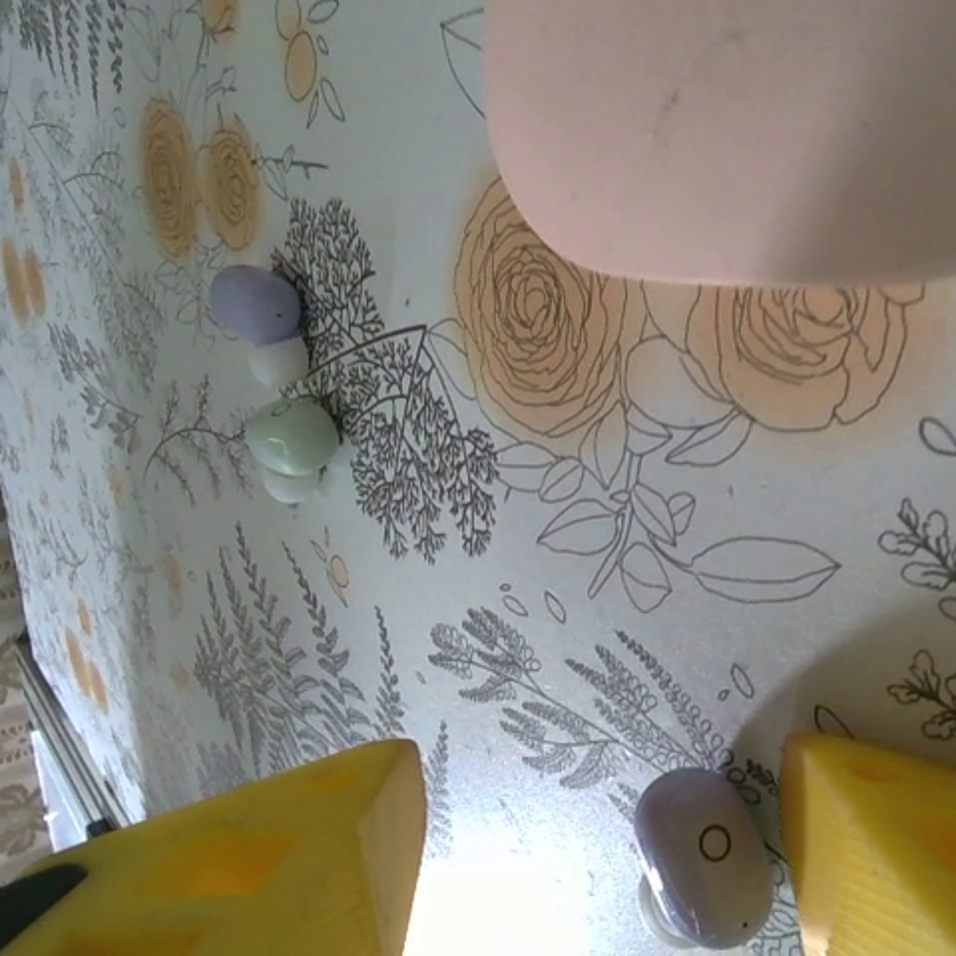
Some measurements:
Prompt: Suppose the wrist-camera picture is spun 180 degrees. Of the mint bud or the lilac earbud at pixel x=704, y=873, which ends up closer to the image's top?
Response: the lilac earbud

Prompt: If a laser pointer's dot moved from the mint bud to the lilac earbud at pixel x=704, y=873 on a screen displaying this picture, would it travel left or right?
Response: right

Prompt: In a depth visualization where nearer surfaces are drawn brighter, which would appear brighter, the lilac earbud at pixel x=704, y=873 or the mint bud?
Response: the lilac earbud

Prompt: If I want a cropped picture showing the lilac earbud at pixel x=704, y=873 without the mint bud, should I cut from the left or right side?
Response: left

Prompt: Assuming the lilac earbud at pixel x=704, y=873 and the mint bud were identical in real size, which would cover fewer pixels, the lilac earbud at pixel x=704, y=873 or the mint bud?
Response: the mint bud

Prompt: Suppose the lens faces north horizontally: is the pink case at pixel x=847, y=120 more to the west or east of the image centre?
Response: east

